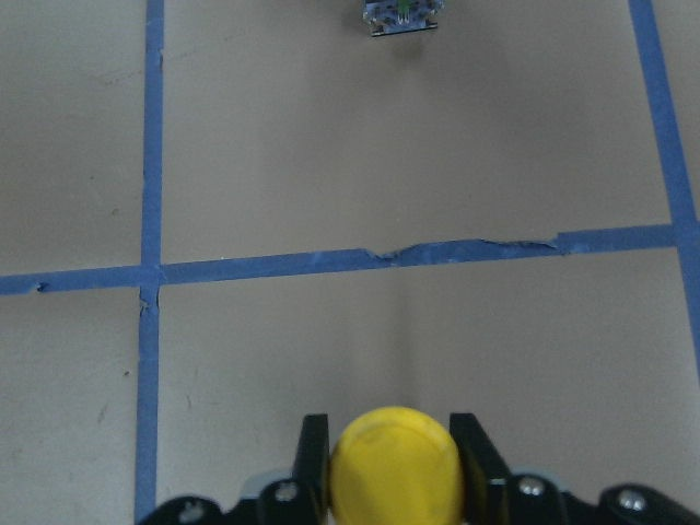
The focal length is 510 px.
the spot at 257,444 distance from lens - 22.1 cm
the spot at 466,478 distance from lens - 13.8 cm
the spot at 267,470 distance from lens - 21.8 cm
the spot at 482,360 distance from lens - 21.3 cm
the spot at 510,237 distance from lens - 22.0 cm
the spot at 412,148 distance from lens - 23.3 cm
